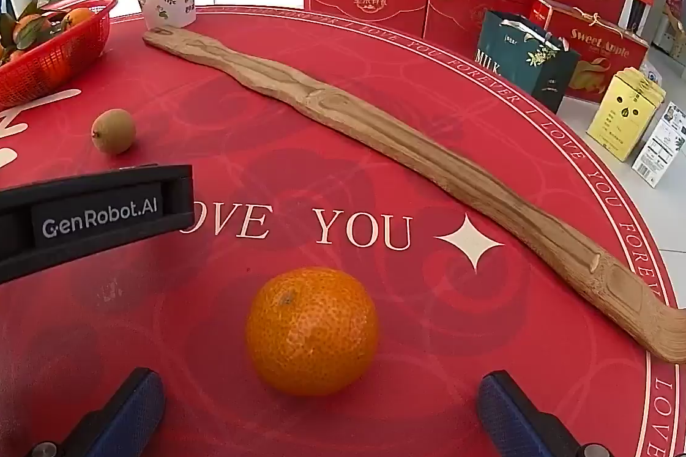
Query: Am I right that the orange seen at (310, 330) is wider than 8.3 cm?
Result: No
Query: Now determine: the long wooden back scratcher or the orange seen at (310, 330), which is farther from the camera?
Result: The long wooden back scratcher
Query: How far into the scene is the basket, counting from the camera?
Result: Roughly 21.8 cm
